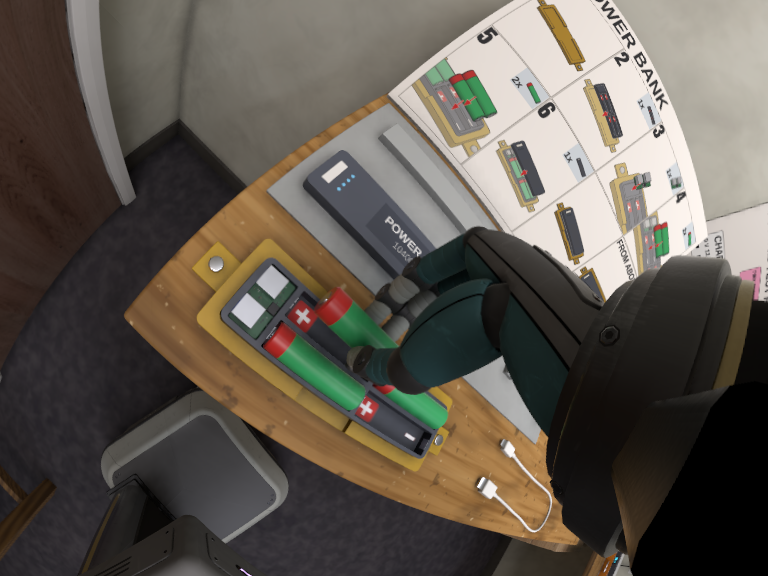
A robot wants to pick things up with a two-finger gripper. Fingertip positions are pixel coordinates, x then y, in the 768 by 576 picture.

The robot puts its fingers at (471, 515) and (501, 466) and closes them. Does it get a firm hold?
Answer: Yes

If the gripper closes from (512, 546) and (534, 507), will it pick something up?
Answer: No

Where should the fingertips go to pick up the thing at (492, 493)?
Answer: [[477, 508], [499, 475]]

